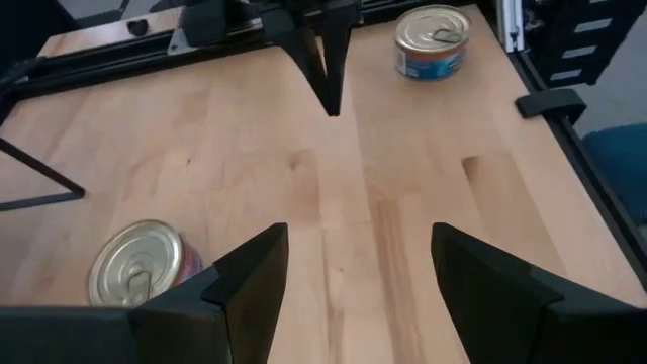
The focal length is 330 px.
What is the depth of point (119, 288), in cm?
26.4
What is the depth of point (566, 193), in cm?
27.9
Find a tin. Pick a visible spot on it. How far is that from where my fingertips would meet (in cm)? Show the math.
Where the fingertips would meet: at (356, 242), depth ≈ 11.0 cm
Tin: at (432, 29), depth ≈ 36.5 cm
Forward = object depth - fingertip depth = 36.5 - 11.0 = 25.5 cm
Right of the fingertips ≈ 10.9 cm
Down from the fingertips ≈ -19.4 cm
Distance = √(forward² + right² + down²) = √(25.5² + 10.9² + (-19.4)²) = 33.8 cm
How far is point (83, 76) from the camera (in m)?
0.502
